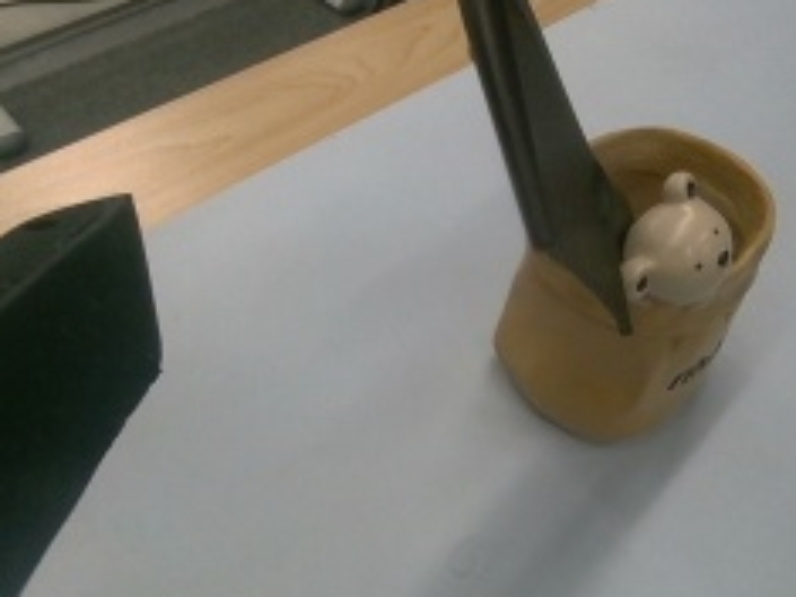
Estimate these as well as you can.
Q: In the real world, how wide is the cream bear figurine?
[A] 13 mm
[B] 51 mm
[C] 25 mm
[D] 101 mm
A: [C]
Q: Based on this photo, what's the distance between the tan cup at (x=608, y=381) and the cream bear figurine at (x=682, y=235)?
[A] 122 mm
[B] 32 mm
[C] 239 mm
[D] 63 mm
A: [D]
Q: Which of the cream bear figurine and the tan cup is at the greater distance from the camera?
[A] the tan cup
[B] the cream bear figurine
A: [A]
